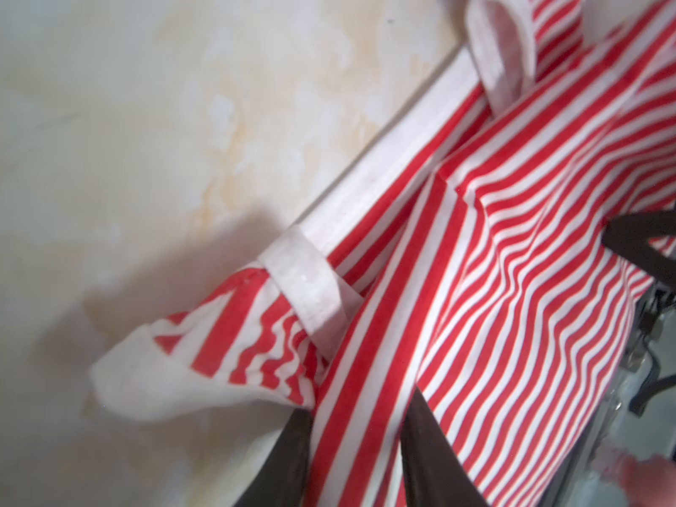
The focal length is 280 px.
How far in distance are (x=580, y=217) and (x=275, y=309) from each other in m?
0.141

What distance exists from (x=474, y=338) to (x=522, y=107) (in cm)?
8.3

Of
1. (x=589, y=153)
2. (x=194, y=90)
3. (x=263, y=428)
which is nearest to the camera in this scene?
(x=194, y=90)

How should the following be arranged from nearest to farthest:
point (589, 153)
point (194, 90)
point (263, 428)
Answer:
point (194, 90)
point (263, 428)
point (589, 153)

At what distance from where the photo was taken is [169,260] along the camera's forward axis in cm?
7.3

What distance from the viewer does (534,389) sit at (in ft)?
0.421

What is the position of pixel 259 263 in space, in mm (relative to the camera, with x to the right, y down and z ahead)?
(-20, 2, 75)

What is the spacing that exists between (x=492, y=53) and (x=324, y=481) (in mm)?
131

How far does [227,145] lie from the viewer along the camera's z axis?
0.074 m

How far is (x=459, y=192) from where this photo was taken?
91mm

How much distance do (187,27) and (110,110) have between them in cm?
2.4

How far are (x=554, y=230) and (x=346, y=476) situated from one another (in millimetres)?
124

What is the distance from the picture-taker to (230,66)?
70mm

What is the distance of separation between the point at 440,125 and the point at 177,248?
0.292ft

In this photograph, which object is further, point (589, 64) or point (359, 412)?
point (589, 64)

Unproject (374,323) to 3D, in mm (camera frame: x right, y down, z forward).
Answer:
(10, 18, 79)

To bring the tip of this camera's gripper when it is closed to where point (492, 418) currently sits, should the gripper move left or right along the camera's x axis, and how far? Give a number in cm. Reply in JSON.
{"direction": "right", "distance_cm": 6.2}

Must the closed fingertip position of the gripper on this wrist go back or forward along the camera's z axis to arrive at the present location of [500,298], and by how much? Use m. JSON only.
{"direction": "forward", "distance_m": 0.019}

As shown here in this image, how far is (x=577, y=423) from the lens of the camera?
15.2cm

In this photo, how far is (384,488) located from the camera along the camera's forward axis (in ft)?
0.219

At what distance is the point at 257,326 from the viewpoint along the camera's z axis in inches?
2.95

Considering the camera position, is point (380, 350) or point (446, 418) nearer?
point (380, 350)

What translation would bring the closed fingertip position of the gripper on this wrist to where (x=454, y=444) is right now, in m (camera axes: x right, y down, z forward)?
(0.042, 0.024, 0.020)

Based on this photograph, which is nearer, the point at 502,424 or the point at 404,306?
the point at 404,306

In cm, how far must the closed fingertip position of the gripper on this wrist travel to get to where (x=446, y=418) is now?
4.3

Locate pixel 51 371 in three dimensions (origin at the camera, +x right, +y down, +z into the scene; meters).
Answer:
(-0.063, 0.024, 0.068)

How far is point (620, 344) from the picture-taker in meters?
0.158
